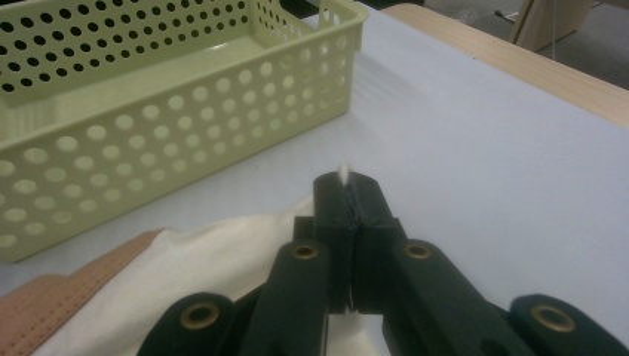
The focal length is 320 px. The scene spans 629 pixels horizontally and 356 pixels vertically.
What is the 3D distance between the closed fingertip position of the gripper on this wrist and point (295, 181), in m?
0.12

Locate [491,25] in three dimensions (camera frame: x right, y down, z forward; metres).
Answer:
(0.999, -0.857, 1.800)

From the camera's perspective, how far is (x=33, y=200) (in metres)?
0.18

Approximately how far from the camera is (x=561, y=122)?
0.26 m

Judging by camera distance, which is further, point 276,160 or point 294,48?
point 276,160

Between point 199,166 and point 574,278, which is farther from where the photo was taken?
point 199,166

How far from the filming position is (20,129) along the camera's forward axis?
0.950 ft

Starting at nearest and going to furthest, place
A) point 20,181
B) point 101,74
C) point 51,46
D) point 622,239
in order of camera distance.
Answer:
point 20,181 < point 622,239 < point 51,46 < point 101,74

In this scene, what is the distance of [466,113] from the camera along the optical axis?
10.86 inches

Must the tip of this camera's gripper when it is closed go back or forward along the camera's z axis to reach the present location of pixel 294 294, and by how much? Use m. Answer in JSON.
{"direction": "back", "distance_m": 0.055}

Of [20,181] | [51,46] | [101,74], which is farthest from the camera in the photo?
[101,74]

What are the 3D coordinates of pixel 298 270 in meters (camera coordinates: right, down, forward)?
(-0.003, 0.019, 0.065)

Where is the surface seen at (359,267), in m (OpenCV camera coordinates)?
(0.011, 0.022, 0.081)

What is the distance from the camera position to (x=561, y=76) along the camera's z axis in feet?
1.10

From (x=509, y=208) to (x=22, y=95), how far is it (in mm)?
431

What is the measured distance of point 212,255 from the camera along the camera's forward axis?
197mm

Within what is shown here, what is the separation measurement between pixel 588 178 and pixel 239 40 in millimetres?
362

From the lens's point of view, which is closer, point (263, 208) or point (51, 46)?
point (263, 208)

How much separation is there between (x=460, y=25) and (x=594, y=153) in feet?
0.86

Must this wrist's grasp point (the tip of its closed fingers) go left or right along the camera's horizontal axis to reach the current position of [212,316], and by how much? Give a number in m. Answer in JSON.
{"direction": "left", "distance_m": 0.027}

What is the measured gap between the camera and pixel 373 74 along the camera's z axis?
323mm

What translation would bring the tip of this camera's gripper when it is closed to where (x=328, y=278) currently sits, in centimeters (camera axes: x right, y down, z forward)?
(-0.6, 1.3, -4.9)

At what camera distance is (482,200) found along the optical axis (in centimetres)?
21.5

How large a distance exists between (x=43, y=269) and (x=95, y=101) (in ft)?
0.59

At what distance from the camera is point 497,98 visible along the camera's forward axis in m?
0.29

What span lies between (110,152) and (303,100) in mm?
132

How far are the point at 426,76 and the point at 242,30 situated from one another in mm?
220
